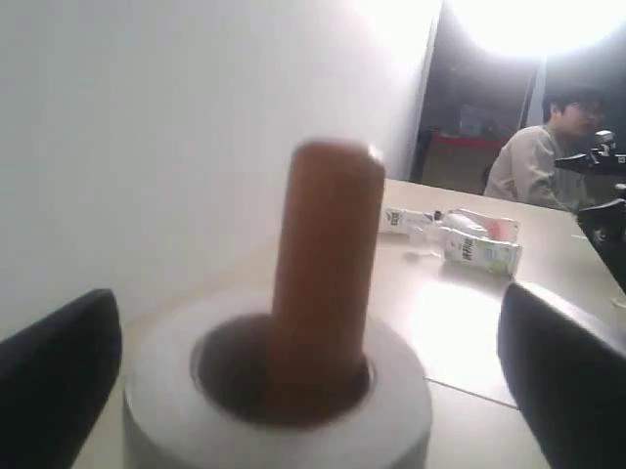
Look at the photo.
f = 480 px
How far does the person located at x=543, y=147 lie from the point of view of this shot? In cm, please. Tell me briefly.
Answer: In camera coordinates, the person located at x=543, y=147 has a depth of 192.2 cm.
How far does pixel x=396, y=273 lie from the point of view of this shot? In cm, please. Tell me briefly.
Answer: In camera coordinates, pixel x=396, y=273 has a depth of 97.0 cm.
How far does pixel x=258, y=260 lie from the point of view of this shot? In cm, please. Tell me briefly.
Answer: In camera coordinates, pixel x=258, y=260 has a depth of 95.6 cm.
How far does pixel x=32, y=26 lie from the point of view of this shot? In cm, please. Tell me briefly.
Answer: In camera coordinates, pixel x=32, y=26 has a depth of 44.5 cm.
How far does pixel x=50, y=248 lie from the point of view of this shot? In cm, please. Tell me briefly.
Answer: In camera coordinates, pixel x=50, y=248 has a depth of 50.9 cm.
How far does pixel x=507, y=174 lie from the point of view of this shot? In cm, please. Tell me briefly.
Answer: In camera coordinates, pixel x=507, y=174 has a depth of 196.7 cm.
